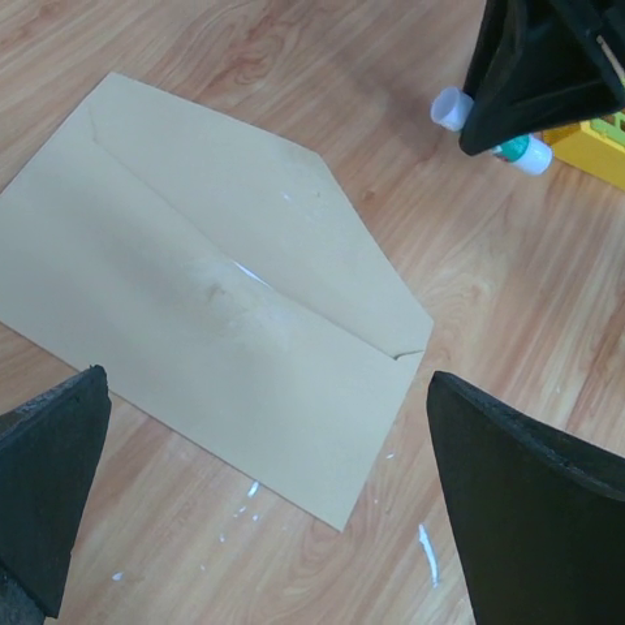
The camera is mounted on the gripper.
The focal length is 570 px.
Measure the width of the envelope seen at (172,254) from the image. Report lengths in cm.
It measures about 22.0cm.
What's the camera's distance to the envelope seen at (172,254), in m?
Approximately 0.270m.
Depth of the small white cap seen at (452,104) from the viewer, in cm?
30.2cm or so.
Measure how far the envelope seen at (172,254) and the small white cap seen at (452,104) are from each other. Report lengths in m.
Approximately 0.171m.
